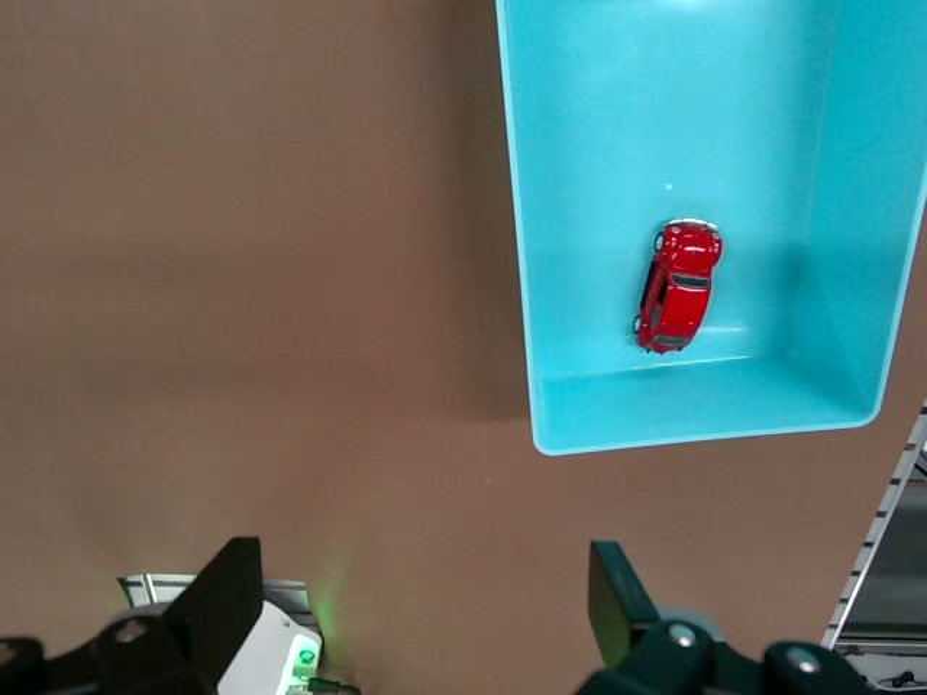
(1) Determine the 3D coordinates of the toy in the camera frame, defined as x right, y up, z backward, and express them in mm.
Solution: (166, 79, -420)
